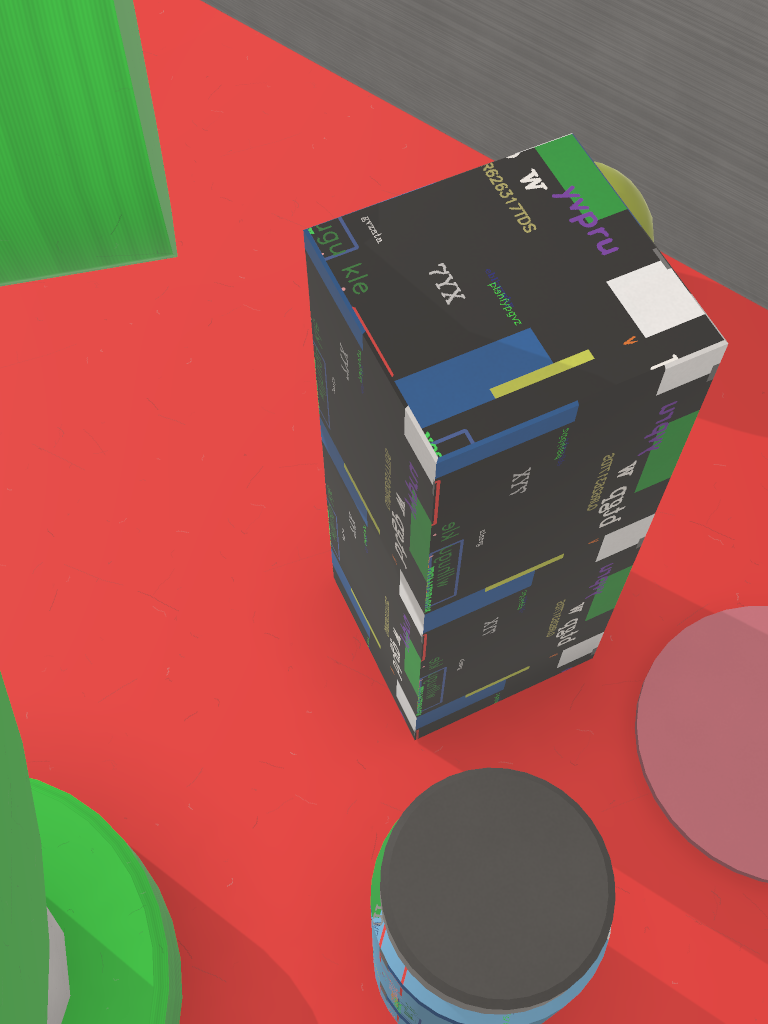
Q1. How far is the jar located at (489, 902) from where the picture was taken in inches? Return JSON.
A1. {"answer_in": 11.0}

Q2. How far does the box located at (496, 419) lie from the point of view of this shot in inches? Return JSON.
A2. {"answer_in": 10.2}

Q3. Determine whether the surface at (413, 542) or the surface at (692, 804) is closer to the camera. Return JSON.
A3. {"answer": "surface at (413, 542)"}

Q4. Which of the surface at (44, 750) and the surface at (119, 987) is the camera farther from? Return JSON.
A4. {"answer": "surface at (44, 750)"}

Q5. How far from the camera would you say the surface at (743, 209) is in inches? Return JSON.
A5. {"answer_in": 37.3}

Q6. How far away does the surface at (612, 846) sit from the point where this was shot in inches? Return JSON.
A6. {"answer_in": 16.3}

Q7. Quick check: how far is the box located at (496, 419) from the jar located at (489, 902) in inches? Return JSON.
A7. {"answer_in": 4.4}

